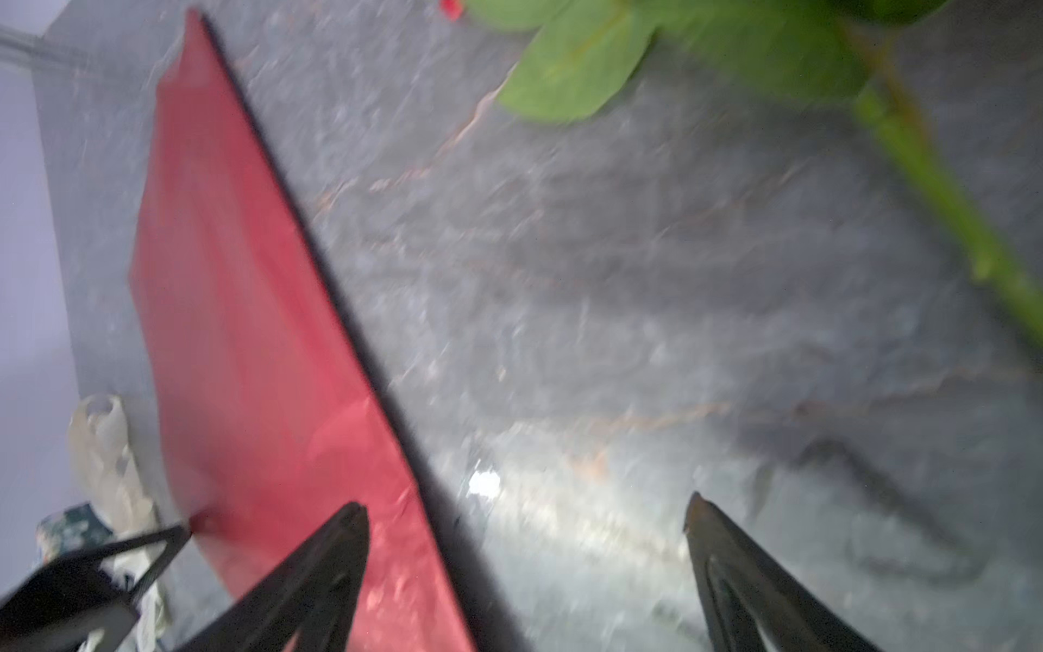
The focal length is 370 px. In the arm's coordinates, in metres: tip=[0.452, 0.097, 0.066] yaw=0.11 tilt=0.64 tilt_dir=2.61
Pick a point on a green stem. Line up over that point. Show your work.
Green stem: at (921, 173)
Where the gripper would land: (588, 446)
Offset right in the picture ≈ 0.081 m
Offset up in the picture ≈ 0.082 m
Picture right, in the arm's axes = (cos(yaw), sin(yaw)) = (cos(0.11), sin(0.11)) = (0.994, 0.110)
Picture up, in the arm's axes = (-sin(yaw), cos(yaw)) = (-0.110, 0.994)
Move = offset right · picture right + offset up · picture up = 0.081 · (0.994, 0.110) + 0.082 · (-0.110, 0.994) = (0.071, 0.090) m
Target = tip + move = (0.452, 0.097) + (0.071, 0.090) = (0.523, 0.187) m
Distance to move = √(0.071² + 0.090²) = 0.115 m
Lined up already (within 0.02 m)? 0.115 ≥ 0.02, so no
